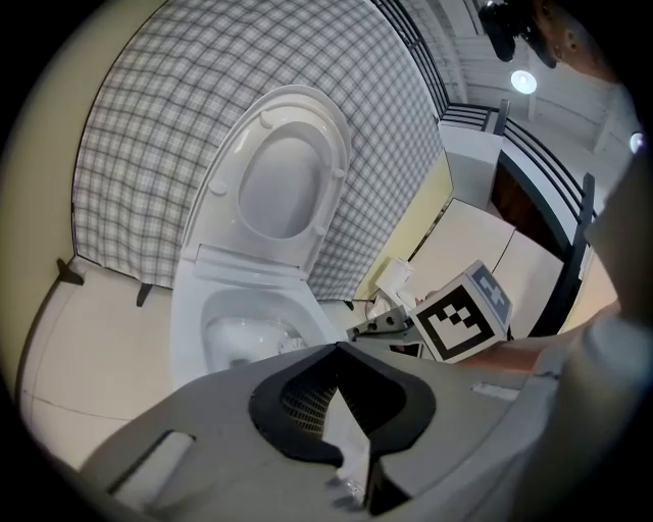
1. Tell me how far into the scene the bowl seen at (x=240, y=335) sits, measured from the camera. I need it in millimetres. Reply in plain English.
From the viewpoint of this photo, the bowl seen at (x=240, y=335) is 378 mm away.
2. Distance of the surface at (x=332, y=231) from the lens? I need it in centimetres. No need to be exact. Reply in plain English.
The surface at (x=332, y=231) is at a depth of 88 cm.
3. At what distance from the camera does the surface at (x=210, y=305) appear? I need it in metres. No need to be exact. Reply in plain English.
The camera sees the surface at (x=210, y=305) at a depth of 0.26 m.
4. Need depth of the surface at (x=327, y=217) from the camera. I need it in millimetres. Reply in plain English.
The z-distance from the camera to the surface at (x=327, y=217) is 476 mm.
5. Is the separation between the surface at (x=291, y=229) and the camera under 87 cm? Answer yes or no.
Yes
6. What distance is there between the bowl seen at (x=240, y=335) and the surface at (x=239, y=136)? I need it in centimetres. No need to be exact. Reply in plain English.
A string stretched from the bowl seen at (x=240, y=335) to the surface at (x=239, y=136) would measure 50 cm.
